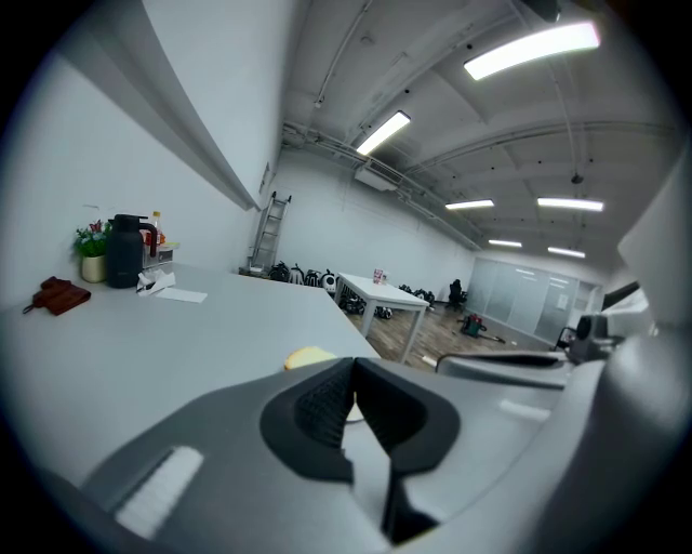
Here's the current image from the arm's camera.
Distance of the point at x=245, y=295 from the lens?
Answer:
54.1 centimeters
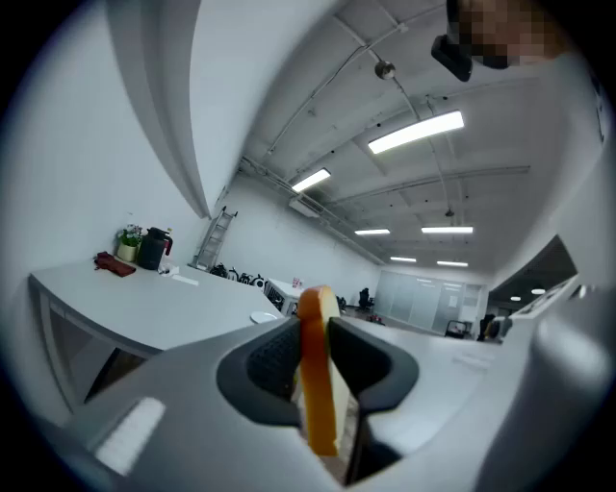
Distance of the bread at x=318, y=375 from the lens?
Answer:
9.3 centimeters
